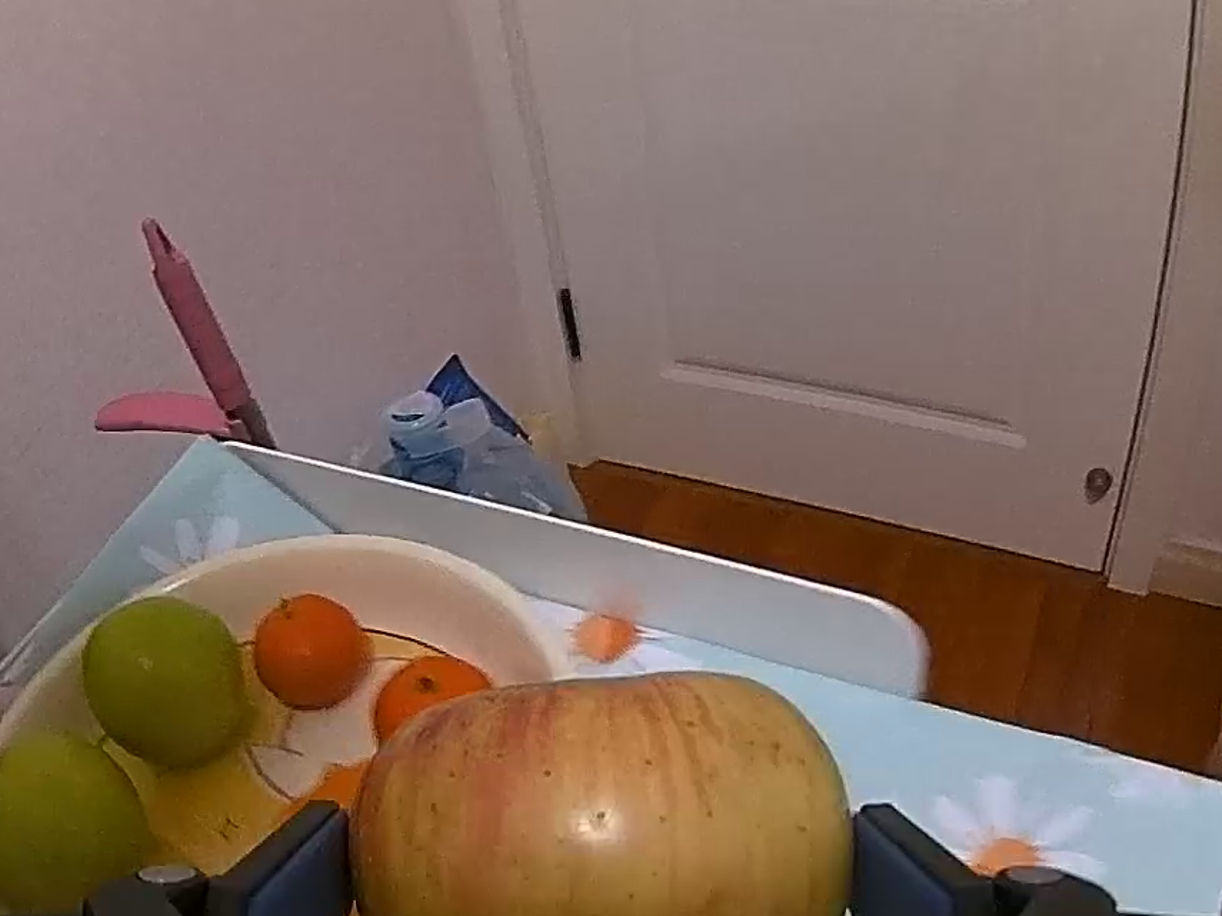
<question>Suppose the picture is mirrored top-to-bottom. Is the orange at (x=310, y=652) then to the right or left of the apple?</question>
<answer>left</answer>
<question>If a line-scan sensor read this frame column by column starting from the left edge, which would it capture first, the apple or the orange at (x=310, y=652)?</question>
<answer>the orange</answer>
<question>With view-space z negative in front of the camera, would the orange at (x=310, y=652) or the apple have a z of greater magnitude? Answer the apple or the orange at (x=310, y=652).</question>
<answer>the orange</answer>
